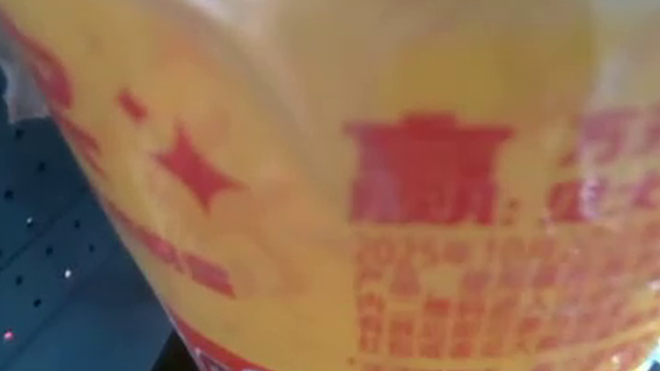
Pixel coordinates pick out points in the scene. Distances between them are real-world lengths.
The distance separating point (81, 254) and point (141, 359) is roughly 80 millimeters.
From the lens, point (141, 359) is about 387 millimeters away.
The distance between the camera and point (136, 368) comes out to 385 millimeters.
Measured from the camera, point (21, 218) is 352 millimeters away.
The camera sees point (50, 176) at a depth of 365 millimeters.
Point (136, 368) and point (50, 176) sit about 134 millimeters from each other.
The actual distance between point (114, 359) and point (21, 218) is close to 110 millimeters.
